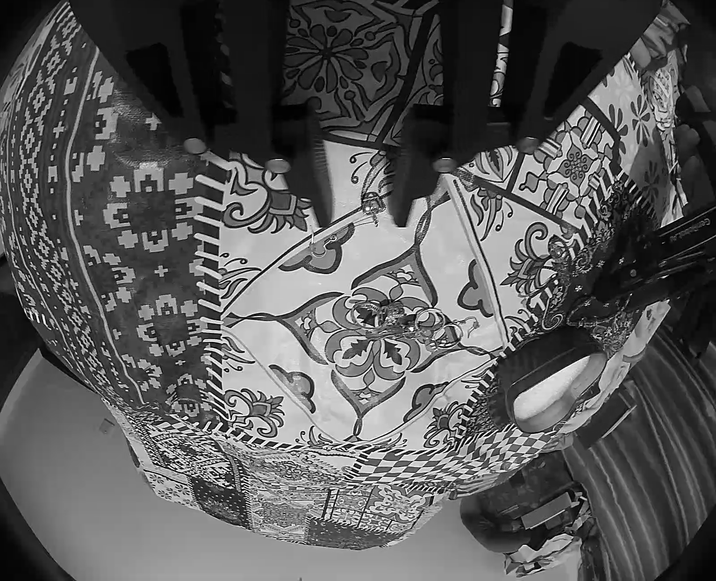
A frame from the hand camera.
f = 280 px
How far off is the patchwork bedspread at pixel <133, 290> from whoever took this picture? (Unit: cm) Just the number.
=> 9.6
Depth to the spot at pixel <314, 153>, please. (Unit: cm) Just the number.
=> 8.0
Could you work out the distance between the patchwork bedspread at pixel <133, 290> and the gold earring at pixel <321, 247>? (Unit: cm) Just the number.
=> 9.8
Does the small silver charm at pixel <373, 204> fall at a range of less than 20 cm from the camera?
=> yes
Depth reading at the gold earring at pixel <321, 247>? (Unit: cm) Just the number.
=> 13.3
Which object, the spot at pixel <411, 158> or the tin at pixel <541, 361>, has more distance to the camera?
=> tin at pixel <541, 361>
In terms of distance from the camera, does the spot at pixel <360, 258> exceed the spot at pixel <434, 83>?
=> yes
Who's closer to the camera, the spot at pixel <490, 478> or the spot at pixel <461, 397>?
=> spot at pixel <461, 397>
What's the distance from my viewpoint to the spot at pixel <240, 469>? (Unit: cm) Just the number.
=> 39.0
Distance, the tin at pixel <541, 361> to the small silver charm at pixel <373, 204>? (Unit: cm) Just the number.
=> 15.8
